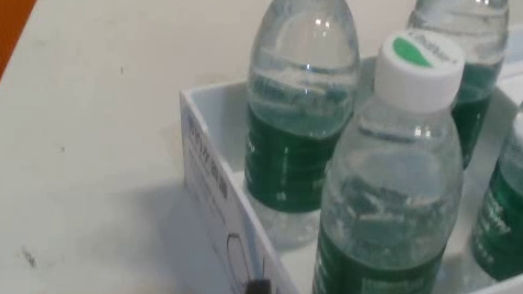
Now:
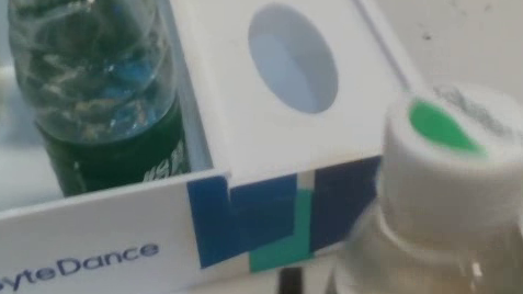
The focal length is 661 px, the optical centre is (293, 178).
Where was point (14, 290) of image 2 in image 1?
out of view
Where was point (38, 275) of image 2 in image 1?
out of view
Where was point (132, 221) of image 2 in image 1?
out of view
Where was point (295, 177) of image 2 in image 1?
out of view
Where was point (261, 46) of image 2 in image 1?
out of view
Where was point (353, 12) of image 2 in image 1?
out of view
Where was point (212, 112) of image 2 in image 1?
out of view
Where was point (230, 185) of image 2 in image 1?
out of view
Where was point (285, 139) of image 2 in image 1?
out of view
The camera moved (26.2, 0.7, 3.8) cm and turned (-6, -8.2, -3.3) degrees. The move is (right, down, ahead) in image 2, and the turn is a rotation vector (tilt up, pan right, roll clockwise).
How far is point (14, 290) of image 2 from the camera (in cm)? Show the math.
Same point in image 1: out of view, so can't triangulate
Depth ~ 28.7 cm
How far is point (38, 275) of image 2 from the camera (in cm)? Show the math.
Same point in image 1: out of view, so can't triangulate
Depth ~ 28.5 cm
